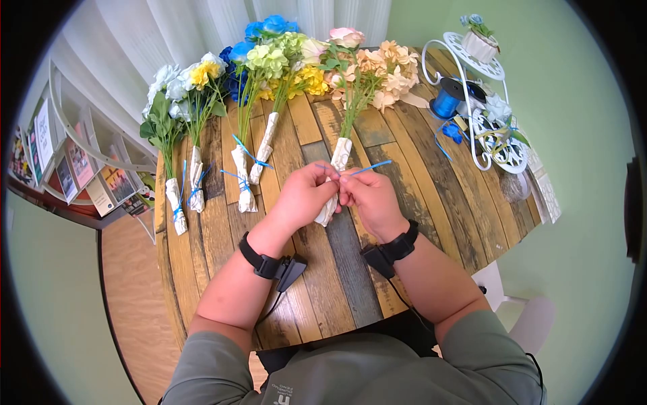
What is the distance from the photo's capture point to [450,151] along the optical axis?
1.489 feet

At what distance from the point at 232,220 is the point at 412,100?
22.54 inches

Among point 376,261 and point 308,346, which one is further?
point 308,346

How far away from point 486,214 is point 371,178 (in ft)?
1.146

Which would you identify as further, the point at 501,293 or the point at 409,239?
the point at 501,293

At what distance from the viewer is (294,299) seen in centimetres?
37.7

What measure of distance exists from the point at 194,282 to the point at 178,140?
1.356 ft

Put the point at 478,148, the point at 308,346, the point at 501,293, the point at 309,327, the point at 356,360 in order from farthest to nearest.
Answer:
the point at 501,293
the point at 478,148
the point at 308,346
the point at 309,327
the point at 356,360

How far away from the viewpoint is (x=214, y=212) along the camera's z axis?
0.429 meters

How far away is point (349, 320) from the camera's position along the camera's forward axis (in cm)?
36.1

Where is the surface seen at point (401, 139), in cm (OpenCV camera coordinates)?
(19.0, -17.2, 46.5)

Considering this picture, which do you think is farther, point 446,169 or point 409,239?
point 446,169

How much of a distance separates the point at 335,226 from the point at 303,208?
129mm

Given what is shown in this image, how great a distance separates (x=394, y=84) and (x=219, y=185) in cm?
48.7

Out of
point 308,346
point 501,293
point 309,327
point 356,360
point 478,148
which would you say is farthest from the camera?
point 501,293

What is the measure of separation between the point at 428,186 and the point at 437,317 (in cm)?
28.1

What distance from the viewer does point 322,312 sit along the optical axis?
14.54 inches

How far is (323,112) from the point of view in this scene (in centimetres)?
49.4

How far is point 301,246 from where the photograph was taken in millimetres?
406

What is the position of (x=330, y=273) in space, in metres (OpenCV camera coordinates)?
(0.013, 0.123, 0.390)

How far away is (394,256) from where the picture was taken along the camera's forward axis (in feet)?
1.087

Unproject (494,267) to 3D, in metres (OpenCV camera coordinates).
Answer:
(0.700, 0.238, 0.616)

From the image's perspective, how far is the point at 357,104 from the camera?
1.309ft
